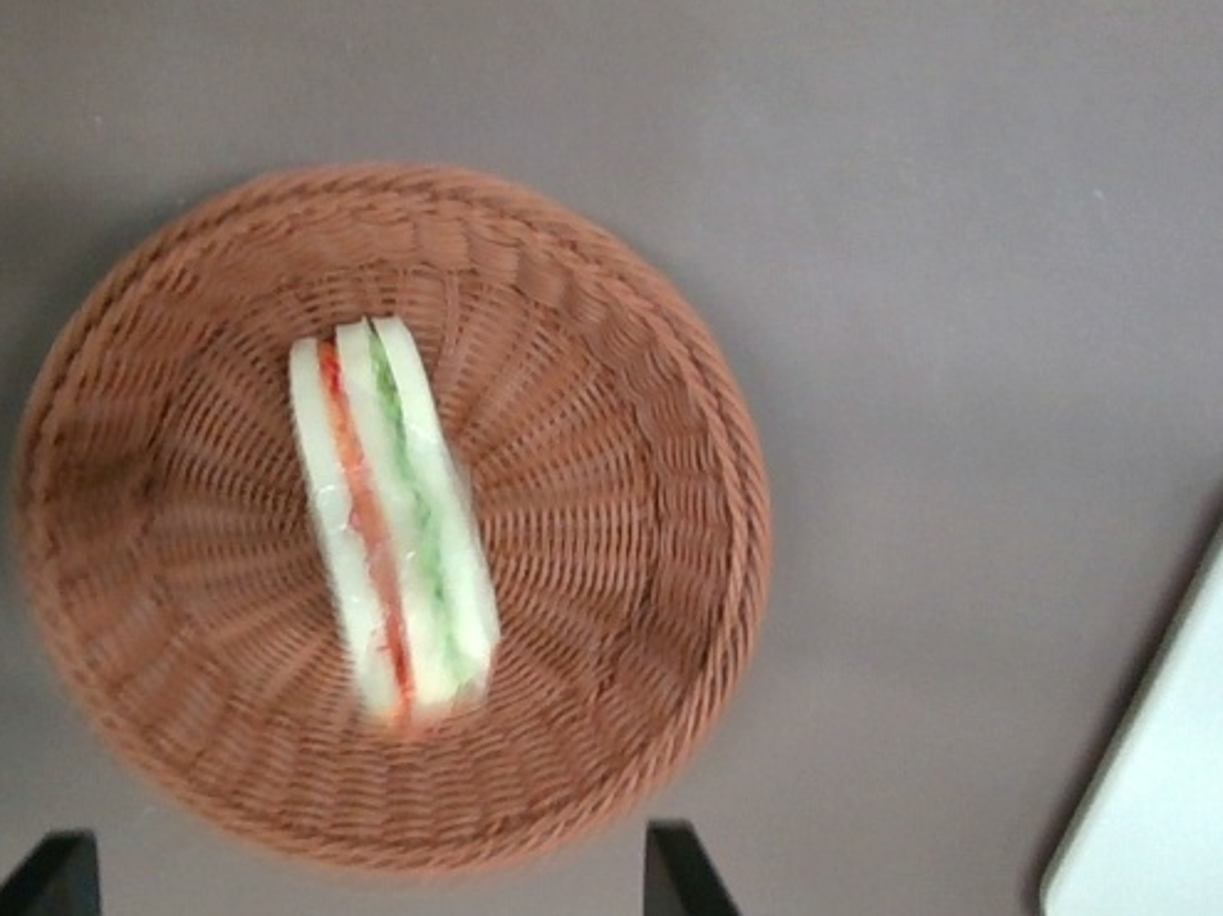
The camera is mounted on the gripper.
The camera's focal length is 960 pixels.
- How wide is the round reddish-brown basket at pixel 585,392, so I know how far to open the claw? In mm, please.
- 289 mm
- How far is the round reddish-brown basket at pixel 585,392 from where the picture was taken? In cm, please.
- 39.9 cm, roughly.
